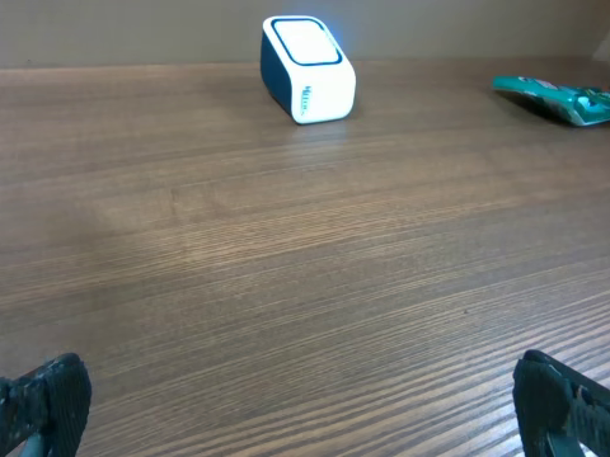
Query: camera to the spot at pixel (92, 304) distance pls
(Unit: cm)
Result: ~27.9cm.
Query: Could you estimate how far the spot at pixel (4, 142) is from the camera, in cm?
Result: ~39.7cm.
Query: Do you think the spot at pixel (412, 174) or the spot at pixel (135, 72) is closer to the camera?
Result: The spot at pixel (412, 174).
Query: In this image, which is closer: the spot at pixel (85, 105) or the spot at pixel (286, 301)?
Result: The spot at pixel (286, 301).
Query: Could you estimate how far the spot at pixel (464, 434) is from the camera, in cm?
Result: ~24.9cm.
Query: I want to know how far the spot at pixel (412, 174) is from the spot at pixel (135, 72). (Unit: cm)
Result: ~38.4cm.
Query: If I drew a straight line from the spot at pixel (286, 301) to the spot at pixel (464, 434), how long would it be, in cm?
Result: ~14.3cm.
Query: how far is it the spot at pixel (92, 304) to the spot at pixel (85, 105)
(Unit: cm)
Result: ~28.7cm.
